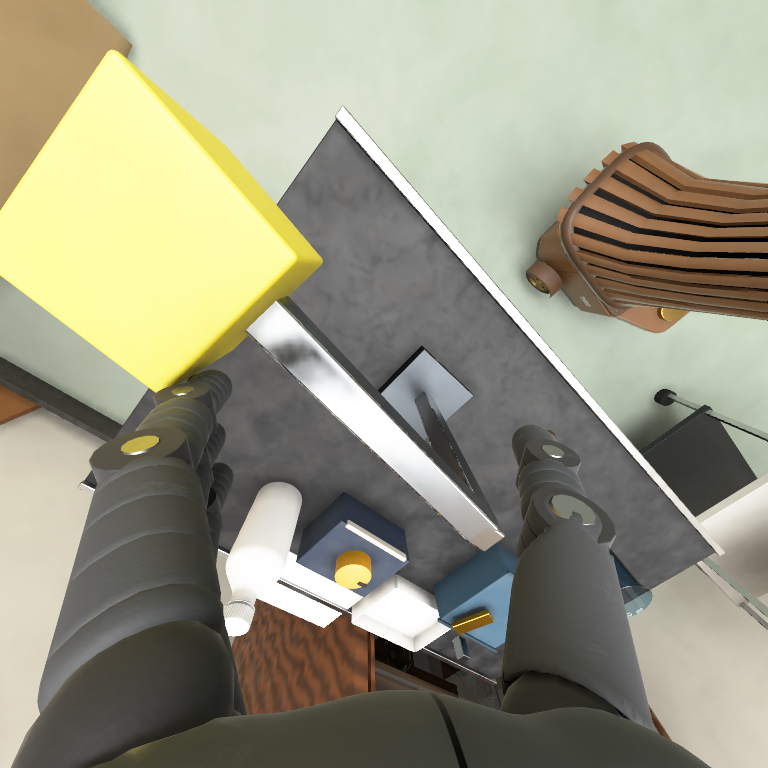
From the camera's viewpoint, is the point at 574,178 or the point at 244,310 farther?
the point at 574,178

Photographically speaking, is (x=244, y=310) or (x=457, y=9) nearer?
(x=244, y=310)

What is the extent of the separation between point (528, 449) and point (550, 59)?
4.694 feet

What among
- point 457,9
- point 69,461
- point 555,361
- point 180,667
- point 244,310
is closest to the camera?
point 180,667

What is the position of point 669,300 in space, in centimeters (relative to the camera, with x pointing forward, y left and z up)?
(79.1, -79.5, 23.3)

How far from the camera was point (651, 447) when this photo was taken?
1.302 meters

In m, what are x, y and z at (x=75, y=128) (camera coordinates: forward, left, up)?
(0.071, 0.077, 0.064)

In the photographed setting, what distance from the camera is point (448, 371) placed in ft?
1.226

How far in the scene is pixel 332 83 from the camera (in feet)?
2.983

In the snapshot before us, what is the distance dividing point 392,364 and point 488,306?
0.472ft

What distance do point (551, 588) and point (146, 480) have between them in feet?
0.285

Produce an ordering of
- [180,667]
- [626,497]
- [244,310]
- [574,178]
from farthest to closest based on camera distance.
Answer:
[574,178]
[626,497]
[244,310]
[180,667]

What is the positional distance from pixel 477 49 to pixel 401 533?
140.7cm

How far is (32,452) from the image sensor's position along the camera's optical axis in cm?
106.6

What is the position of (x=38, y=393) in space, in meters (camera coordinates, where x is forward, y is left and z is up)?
(1.162, 1.414, -0.039)

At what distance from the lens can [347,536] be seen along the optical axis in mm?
419

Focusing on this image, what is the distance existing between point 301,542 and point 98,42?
1.397 m

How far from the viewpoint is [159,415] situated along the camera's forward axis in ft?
0.261

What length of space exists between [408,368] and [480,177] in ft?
3.404

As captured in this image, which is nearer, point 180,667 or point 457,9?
point 180,667

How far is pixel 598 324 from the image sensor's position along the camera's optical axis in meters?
1.272

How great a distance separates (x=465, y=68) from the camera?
0.916 meters

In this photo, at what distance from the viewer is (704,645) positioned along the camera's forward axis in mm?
1578
